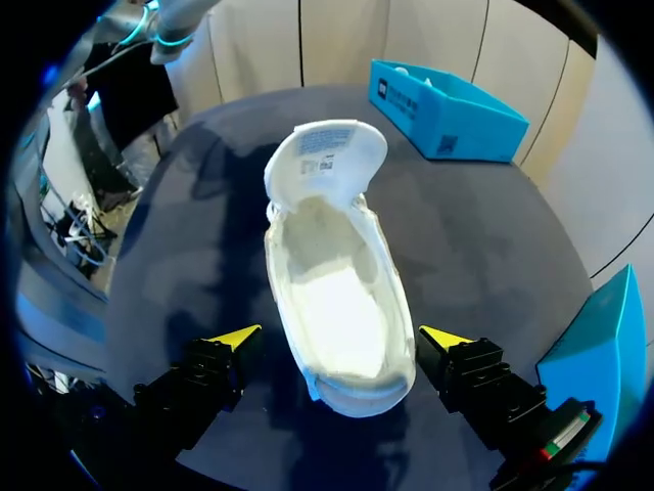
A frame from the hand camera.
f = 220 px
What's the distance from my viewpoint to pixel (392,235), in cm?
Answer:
27.4 centimetres
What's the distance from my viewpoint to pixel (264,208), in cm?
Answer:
29.7 centimetres
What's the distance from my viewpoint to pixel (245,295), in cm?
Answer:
22.7 centimetres
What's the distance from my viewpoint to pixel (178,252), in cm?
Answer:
25.4 centimetres
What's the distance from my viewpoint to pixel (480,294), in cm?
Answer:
23.1 centimetres
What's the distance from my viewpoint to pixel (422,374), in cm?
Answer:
18.5 centimetres
